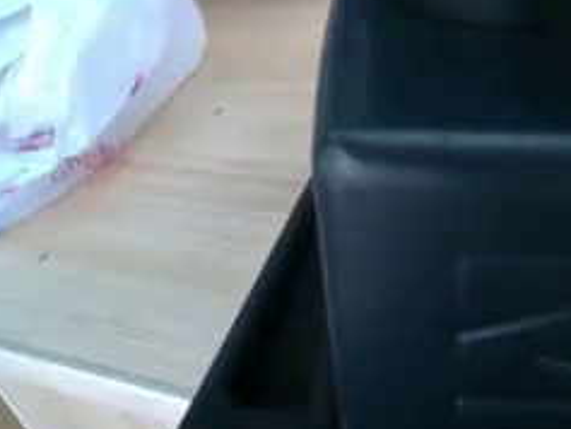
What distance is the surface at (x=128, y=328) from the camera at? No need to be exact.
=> 0.33m
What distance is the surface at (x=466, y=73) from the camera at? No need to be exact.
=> 0.06m
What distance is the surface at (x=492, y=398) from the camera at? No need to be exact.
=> 0.06m
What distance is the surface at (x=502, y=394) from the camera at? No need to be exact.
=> 0.06m
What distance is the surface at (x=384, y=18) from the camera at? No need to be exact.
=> 0.07m
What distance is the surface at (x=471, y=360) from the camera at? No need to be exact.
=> 0.06m
